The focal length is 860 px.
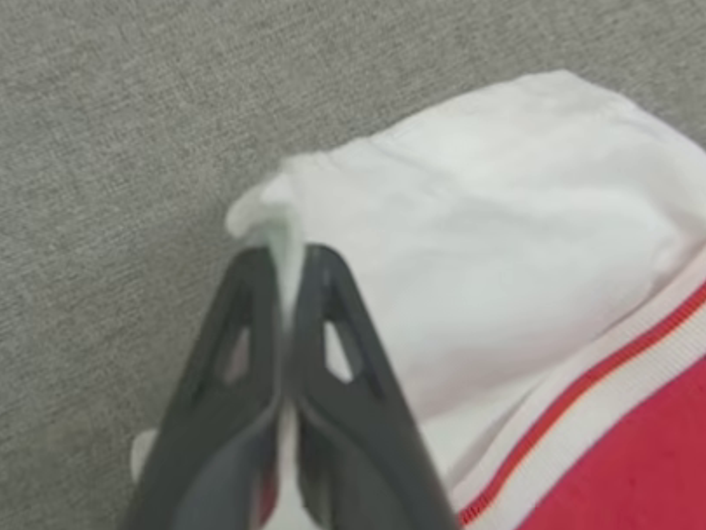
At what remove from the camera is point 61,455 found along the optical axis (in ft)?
0.547

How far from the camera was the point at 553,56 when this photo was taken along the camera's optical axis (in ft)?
0.685

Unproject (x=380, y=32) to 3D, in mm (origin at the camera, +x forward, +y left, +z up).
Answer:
(201, -7, 55)

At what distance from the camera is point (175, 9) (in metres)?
0.192

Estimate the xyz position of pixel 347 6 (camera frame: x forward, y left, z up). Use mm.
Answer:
(201, 1, 62)

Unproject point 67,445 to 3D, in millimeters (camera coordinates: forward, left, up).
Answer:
(167, 57, -36)

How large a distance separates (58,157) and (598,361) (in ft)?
0.402

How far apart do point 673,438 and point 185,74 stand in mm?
134

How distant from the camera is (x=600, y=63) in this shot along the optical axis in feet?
0.692

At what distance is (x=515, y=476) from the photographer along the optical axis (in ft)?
0.584

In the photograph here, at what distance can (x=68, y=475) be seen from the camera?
166mm

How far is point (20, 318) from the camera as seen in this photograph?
17.0cm

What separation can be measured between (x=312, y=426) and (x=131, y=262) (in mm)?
107

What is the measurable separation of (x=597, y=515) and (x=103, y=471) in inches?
4.03

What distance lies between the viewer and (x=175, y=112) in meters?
0.186

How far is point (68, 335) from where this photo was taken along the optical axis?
171 mm
